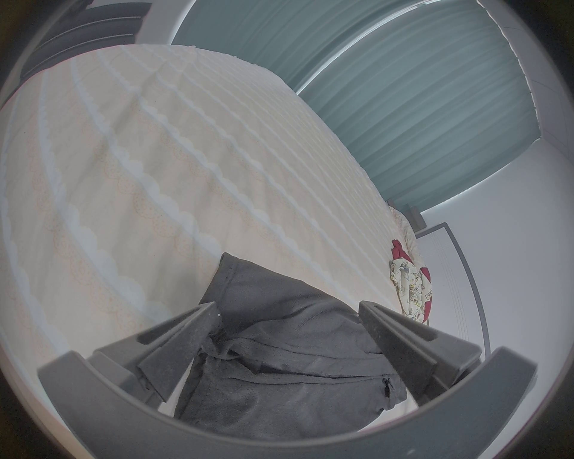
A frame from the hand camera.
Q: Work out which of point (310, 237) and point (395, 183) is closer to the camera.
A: point (310, 237)
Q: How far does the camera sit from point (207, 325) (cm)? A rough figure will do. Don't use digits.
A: eight centimetres
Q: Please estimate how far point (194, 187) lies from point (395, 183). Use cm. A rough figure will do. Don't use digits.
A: one hundred eighty-one centimetres
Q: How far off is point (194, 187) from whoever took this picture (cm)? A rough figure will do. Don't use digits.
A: fifteen centimetres
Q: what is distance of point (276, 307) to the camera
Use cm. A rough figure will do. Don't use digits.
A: fourteen centimetres
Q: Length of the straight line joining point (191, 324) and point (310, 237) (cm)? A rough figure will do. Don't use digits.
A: twenty-two centimetres
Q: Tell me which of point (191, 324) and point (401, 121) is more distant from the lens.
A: point (401, 121)
